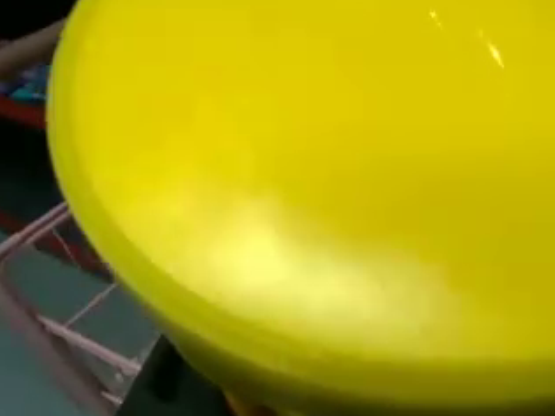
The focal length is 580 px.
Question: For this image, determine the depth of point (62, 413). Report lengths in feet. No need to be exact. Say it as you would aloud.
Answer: four feet

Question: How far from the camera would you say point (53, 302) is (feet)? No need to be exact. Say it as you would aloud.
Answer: five feet

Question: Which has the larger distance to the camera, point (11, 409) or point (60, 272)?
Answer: point (60, 272)

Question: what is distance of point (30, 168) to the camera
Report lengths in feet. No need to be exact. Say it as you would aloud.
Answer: six feet

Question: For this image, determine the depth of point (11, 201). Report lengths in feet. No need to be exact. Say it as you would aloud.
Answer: six feet

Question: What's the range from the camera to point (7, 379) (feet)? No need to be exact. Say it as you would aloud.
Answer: five feet

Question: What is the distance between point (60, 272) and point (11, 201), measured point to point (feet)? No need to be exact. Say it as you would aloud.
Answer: one foot

